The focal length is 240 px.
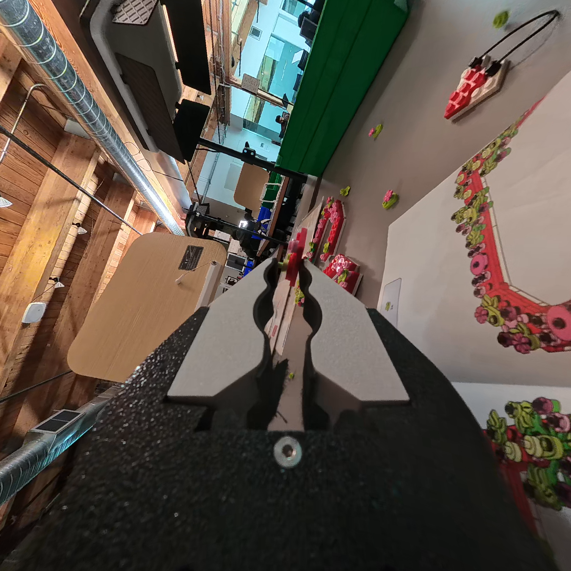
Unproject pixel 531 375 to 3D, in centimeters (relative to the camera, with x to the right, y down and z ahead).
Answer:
(8.5, 3.1, 8.3)

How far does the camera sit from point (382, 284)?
0.605 ft

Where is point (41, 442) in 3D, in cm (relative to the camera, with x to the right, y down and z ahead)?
(-312.6, 200.6, 306.9)

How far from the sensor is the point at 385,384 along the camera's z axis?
0.221 ft

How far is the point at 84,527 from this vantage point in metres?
0.040

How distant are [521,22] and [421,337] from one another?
18.4 cm

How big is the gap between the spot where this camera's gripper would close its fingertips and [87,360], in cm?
50.6

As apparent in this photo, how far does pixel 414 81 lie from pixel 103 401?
241.28 inches

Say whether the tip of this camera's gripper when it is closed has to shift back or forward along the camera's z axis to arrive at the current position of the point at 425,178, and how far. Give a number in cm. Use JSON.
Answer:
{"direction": "forward", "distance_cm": 2.2}

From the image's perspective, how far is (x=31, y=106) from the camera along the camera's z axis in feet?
8.218

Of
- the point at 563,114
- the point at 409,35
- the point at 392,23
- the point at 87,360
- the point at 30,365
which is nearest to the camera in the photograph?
the point at 563,114

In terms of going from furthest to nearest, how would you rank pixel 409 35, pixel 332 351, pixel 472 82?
pixel 409 35 → pixel 472 82 → pixel 332 351

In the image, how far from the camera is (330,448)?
0.050m

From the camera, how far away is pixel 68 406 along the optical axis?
4673mm

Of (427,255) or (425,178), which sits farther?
(425,178)

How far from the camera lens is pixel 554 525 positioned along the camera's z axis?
2.65 inches

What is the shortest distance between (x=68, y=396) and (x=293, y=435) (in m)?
6.638

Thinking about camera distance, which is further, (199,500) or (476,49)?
(476,49)

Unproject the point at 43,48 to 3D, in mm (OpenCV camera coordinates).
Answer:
(-1691, -1657, 1676)

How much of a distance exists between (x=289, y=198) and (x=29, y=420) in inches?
202.20

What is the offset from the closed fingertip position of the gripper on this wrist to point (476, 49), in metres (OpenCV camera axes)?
(0.130, -0.145, 0.010)

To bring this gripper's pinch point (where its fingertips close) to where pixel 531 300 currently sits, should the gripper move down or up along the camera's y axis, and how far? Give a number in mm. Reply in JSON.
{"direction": "down", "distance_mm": 21}

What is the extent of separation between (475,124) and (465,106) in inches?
0.75

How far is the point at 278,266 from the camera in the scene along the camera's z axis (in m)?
0.139

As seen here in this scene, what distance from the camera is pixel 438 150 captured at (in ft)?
0.555

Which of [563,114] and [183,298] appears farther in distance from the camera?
[183,298]

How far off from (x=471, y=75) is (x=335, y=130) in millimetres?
321
